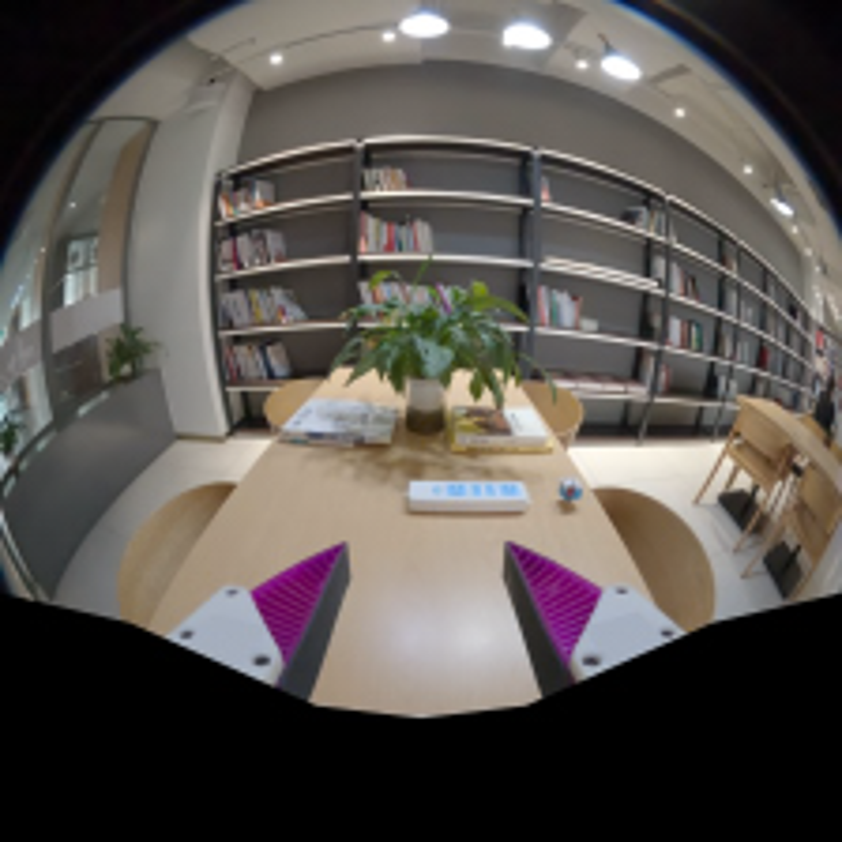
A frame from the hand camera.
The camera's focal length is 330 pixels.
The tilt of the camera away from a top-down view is 64 degrees.
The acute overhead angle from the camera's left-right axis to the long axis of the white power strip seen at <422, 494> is 3 degrees.
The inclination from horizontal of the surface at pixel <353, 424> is 1 degree.
